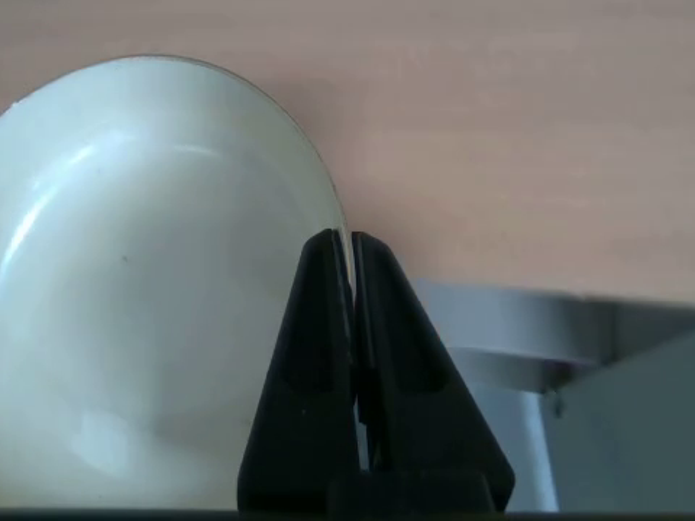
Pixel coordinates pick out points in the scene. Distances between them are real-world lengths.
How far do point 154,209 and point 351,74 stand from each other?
0.164 m

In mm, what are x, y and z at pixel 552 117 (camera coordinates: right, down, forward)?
(119, -84, 286)

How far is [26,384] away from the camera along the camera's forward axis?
0.193 m

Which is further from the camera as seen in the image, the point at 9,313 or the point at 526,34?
the point at 526,34

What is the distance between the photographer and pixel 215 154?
0.640 ft

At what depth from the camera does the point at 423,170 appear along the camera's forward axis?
28.4 cm

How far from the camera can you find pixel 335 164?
0.947 ft

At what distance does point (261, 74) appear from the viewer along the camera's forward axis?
12.25 inches

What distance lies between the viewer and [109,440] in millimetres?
184

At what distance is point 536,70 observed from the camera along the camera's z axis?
294mm

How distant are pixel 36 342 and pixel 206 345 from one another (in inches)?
3.21

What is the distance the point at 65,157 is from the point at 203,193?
0.237 feet

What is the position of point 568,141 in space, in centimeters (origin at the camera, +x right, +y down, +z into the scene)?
(12.6, -6.9, 28.1)

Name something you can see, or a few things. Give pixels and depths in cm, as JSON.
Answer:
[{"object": "plate", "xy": [110, 290], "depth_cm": 19.9}]

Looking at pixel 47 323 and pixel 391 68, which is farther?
pixel 391 68

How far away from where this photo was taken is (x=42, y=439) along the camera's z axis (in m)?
0.184

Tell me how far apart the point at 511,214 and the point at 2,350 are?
0.866 feet
